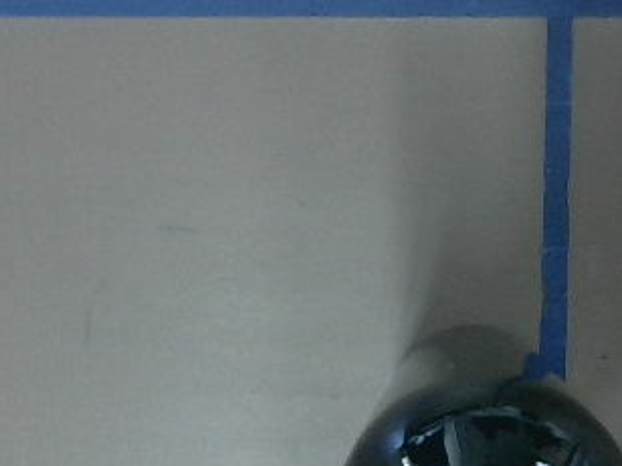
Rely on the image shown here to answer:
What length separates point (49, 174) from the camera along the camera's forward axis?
0.379 m

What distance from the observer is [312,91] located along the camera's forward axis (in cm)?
36.4

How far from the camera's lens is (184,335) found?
0.371 m

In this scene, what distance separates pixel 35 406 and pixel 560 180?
223 mm

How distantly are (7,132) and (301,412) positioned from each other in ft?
0.516

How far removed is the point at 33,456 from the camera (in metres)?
0.380

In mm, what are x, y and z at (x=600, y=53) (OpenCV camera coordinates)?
(109, -68, 348)

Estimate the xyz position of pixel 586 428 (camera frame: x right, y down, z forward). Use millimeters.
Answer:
(60, 43, 198)

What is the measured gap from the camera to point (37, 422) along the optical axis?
38.0cm

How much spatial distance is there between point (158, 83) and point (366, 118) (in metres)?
0.081

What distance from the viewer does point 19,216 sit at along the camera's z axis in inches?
14.98

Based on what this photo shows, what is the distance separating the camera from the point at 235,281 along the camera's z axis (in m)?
0.368

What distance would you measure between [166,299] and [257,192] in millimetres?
55

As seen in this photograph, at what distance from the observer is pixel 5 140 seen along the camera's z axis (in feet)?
1.250

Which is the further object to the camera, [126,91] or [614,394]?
[126,91]

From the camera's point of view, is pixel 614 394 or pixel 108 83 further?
pixel 108 83

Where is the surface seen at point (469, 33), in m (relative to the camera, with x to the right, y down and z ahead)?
(0.060, -0.076, 0.355)

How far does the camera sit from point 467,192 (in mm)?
355

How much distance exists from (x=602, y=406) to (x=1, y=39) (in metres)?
0.272

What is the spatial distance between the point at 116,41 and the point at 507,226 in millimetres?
166

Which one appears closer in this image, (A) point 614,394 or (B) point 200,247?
(A) point 614,394
